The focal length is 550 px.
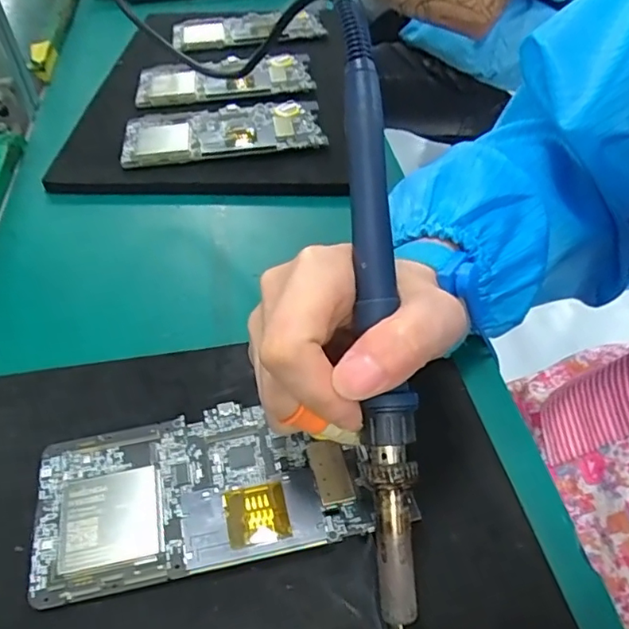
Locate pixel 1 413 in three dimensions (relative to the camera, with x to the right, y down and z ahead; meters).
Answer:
(-0.155, 0.049, 0.263)

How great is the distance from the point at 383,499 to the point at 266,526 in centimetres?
5.7

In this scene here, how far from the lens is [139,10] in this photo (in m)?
0.665

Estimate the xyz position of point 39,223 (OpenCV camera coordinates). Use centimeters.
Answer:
(-19.9, -6.5, 39.1)

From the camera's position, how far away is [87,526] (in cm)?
21.8

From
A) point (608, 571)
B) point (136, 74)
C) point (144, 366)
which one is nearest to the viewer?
point (144, 366)

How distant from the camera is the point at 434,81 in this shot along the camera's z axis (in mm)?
944

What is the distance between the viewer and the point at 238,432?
9.84 inches

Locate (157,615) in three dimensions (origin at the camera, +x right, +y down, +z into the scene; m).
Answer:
(-0.060, 0.115, 0.202)

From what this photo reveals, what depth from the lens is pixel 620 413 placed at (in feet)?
1.185

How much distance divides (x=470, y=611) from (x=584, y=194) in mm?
241

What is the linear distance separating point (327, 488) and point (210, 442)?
0.058m

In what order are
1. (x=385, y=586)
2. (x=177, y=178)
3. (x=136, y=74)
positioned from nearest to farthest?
(x=385, y=586) < (x=177, y=178) < (x=136, y=74)

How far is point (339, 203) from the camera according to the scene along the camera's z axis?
1.311 ft

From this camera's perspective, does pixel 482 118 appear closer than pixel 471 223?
No

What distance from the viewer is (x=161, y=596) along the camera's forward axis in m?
0.206

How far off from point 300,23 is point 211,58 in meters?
0.106

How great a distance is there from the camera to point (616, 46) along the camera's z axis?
0.292 m

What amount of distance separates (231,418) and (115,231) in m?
0.205

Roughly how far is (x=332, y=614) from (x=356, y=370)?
0.315ft

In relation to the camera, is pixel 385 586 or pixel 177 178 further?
pixel 177 178

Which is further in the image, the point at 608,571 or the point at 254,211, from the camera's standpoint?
the point at 254,211

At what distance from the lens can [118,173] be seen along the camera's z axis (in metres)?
0.406
